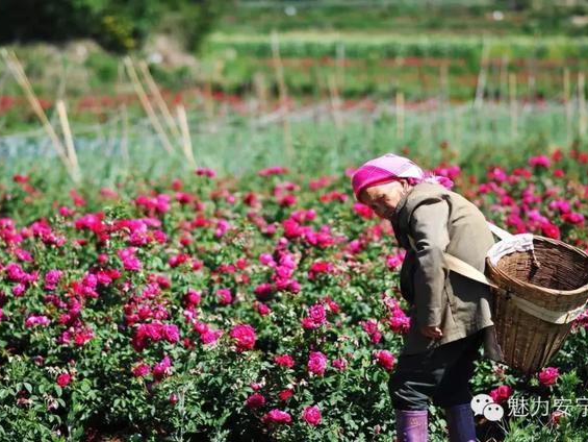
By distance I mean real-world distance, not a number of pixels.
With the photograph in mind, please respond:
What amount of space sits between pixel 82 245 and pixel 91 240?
0.40 meters

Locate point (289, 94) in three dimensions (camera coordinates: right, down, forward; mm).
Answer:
(-104, -3144, 45844)

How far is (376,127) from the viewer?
24834 millimetres

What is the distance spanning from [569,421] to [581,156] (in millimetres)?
8839

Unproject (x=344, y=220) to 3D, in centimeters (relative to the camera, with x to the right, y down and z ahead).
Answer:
(27, 0, 991)

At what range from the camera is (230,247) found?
30.0 feet

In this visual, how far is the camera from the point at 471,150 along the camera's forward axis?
1859 cm

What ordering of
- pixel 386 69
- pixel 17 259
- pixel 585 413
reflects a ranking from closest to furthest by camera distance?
pixel 585 413, pixel 17 259, pixel 386 69

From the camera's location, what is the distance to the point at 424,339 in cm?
603

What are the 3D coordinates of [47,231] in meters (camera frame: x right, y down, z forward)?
(-1.14, 0.05, 8.53)

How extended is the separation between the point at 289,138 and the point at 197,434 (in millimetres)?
14076

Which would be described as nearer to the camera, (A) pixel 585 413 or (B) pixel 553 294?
(B) pixel 553 294

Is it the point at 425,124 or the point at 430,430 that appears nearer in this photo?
the point at 430,430

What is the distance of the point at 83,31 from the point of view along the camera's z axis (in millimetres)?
63431

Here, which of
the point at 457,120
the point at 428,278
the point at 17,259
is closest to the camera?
the point at 428,278

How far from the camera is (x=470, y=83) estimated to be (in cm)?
4874

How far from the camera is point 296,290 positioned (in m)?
7.59

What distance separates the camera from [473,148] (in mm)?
19323

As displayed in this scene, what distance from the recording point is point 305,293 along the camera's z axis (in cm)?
842

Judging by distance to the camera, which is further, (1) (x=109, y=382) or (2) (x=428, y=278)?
(1) (x=109, y=382)

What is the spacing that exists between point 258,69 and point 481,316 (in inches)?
2108

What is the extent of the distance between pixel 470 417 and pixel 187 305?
193 cm

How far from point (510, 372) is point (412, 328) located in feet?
5.24
